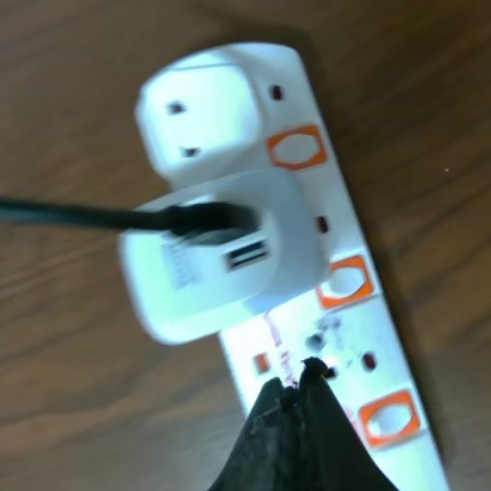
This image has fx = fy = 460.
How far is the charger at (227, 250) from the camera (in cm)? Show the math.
Actual size ~ 6.6 cm
Edge pixels: (129, 284), (314, 222)
Size in pixels = sqrt((314 - 129)**2 + (284 - 222)**2) = 195 px
Distance from the camera = focal length * actual size / size in pixels = 460 * 6.6 / 195 = 15.6 cm
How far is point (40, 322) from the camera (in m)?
0.225
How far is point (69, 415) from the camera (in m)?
0.221
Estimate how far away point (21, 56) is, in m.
0.227
